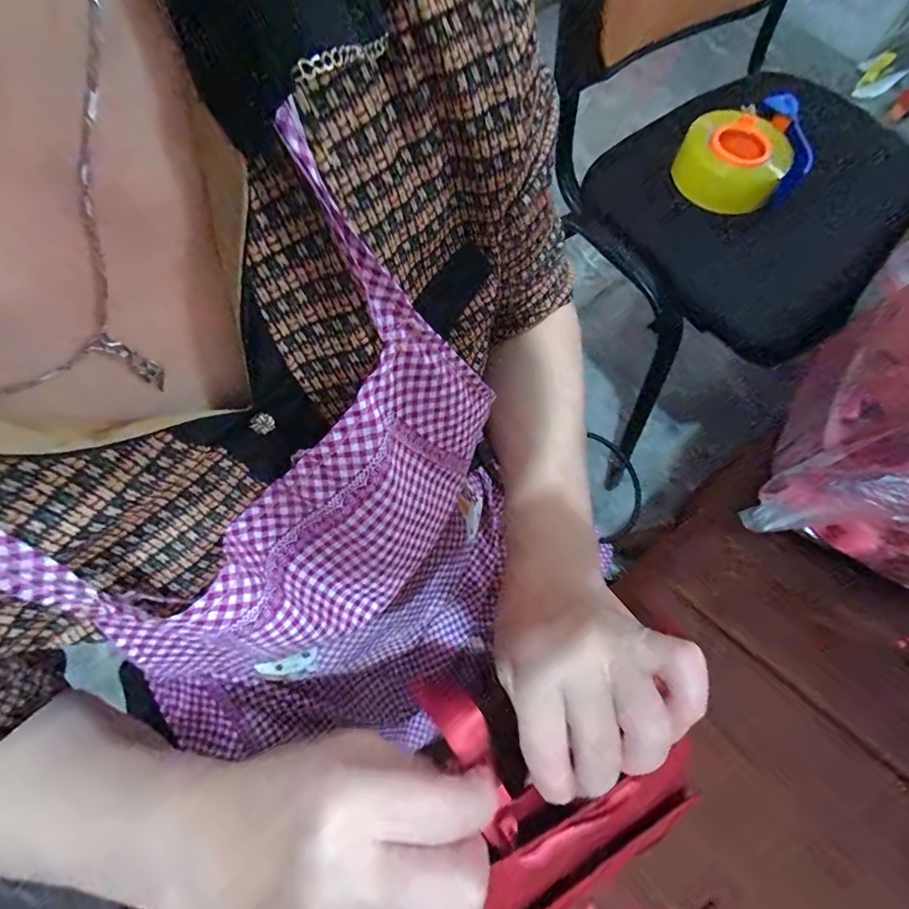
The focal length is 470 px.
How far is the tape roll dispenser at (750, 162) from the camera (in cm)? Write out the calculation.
Edge pixels: (671, 180), (807, 141)
True size ~ 18.5 cm
Apparent size = sqrt((807 - 671)**2 + (180 - 141)**2) = 141 px
Depth = focal length * true size / apparent size = 470 * 18.5 / 141 = 61.7 cm
